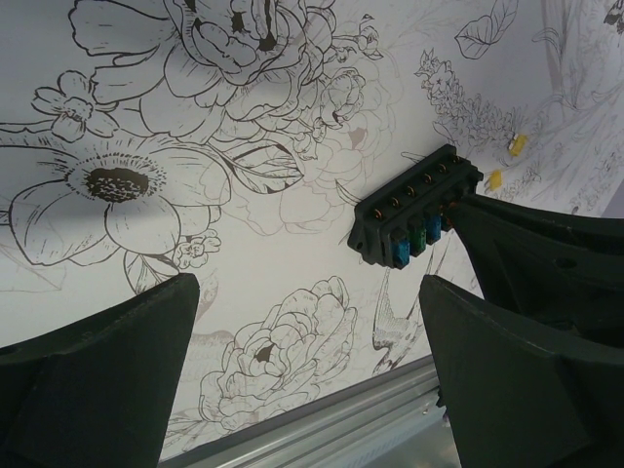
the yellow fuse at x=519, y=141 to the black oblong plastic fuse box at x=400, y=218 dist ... 18.2 cm
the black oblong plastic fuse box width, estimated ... 4.9 cm
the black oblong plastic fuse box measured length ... 10.0 cm
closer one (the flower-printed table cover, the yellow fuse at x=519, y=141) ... The flower-printed table cover
